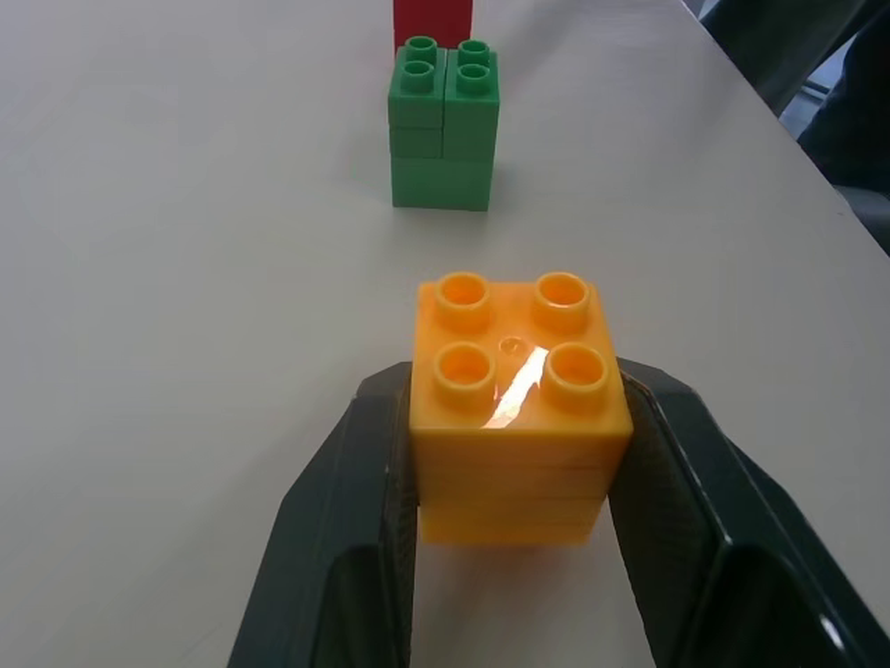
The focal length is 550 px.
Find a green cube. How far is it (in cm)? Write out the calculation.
Position in the image: (470, 77)
Edges: (445, 100), (498, 101)
Span in the image = √((498 − 445)² + (101 − 100)²) = 53 px
True span ≈ 1.5 cm
Depth = focal length × true span ÷ span in the image = 550 × 1.5 ÷ 53 = 15.6 cm
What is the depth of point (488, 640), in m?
0.090
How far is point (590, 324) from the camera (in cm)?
8.8
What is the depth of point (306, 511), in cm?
6.2
